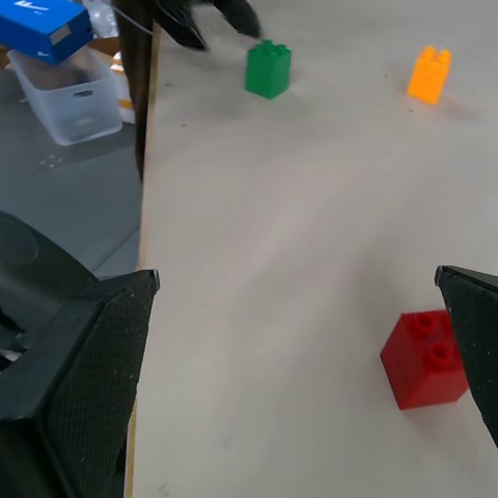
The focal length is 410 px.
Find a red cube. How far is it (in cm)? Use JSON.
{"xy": [429, 357], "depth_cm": 17.1}
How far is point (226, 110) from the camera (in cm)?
36.4
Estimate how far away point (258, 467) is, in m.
0.171
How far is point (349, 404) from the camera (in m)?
0.194
